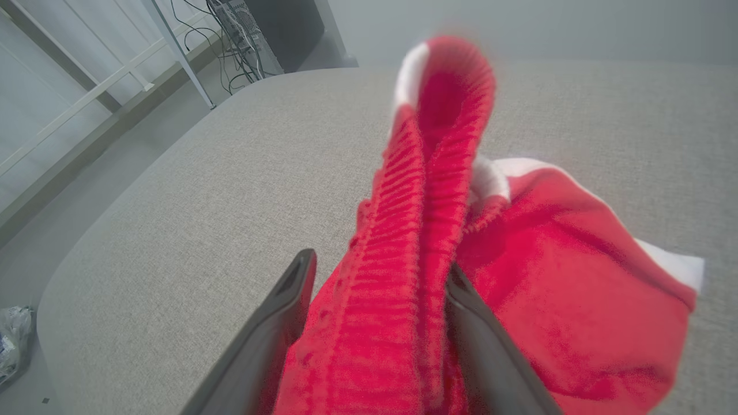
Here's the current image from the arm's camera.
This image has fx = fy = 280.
<question>Estimate the camera's range to the garment @ 553,287. Measure in inches. Number only.</question>
<answer>5.5</answer>
<question>Need the farther of the surface at 59,296 and the surface at 579,54 from the camera.</question>
<answer>surface at 579,54</answer>
<question>Figure out whether the surface at 210,273 or the surface at 635,251 is nearer the camera.</question>
<answer>surface at 635,251</answer>
<question>What's the camera depth reading for the surface at 580,154, in inches? Number only.</question>
<answer>7.8</answer>
<question>Which of the two, the surface at 342,140 or the surface at 581,227, is further from the camera?</question>
<answer>surface at 342,140</answer>
<question>The garment @ 553,287 to the surface at 635,251, how far, in inches? Number only.</question>
<answer>1.7</answer>
